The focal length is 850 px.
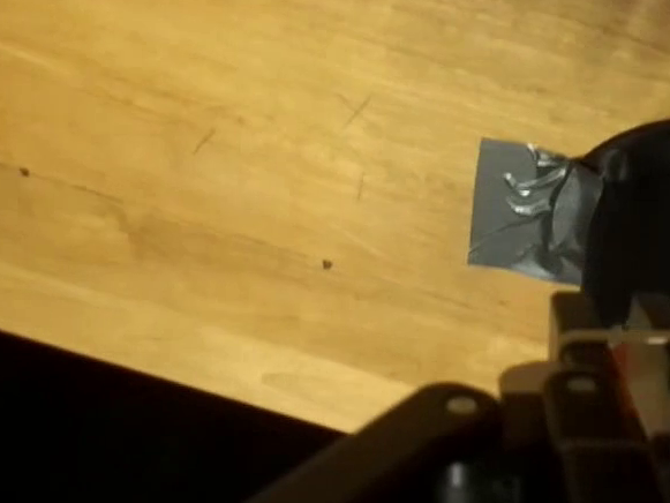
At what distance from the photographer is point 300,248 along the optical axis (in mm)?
381

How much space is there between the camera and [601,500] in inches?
3.52

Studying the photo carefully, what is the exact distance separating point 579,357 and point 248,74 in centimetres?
19.4

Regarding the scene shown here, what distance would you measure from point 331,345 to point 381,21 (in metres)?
0.21

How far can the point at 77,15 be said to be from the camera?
0.30 metres

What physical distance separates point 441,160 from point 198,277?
162 mm

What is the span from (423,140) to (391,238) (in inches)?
2.57

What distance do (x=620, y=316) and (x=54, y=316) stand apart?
14.07 inches

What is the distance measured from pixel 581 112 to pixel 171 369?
323 mm

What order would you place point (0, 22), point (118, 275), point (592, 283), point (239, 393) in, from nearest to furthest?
1. point (592, 283)
2. point (0, 22)
3. point (118, 275)
4. point (239, 393)

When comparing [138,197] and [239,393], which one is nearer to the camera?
[138,197]

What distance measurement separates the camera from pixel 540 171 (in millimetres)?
299

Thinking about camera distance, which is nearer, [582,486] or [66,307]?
[582,486]

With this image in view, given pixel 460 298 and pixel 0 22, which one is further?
pixel 460 298

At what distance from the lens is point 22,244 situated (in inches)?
17.73

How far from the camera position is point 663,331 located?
0.472 feet

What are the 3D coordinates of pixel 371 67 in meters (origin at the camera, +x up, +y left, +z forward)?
(0.061, -0.012, 0.281)

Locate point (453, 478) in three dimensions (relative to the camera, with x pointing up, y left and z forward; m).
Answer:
(-0.030, -0.016, 0.110)

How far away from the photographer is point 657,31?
237mm

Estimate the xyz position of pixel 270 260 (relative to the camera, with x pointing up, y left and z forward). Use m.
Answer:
(-0.004, 0.029, 0.396)

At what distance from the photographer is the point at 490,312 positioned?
1.236ft

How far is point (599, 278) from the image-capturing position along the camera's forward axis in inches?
10.33

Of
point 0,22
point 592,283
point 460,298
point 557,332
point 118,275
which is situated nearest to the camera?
point 557,332
